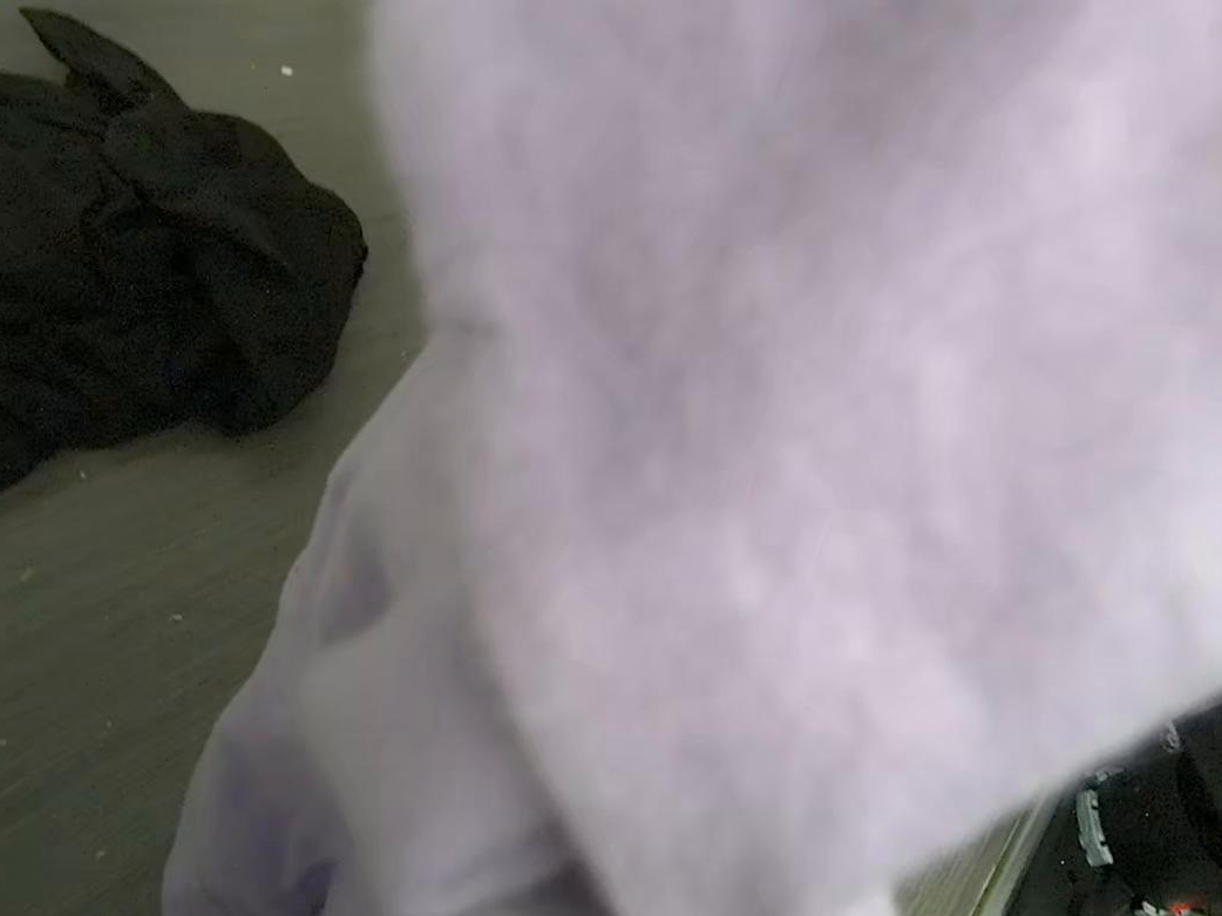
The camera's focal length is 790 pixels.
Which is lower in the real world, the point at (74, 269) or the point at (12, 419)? It's the point at (12, 419).
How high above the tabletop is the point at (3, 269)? It's 5.1 centimetres up.
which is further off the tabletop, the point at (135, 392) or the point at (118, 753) The point at (135, 392) is higher.
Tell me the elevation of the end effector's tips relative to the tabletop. The tips are 23.7 centimetres up.
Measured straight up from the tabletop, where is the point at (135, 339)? Its height is 3.4 centimetres.
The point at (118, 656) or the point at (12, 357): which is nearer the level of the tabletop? The point at (118, 656) is lower.
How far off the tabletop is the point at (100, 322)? It's 3.7 centimetres up.
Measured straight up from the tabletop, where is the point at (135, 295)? It's 4.1 centimetres up.
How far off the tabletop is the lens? The camera is at 33.4 centimetres.
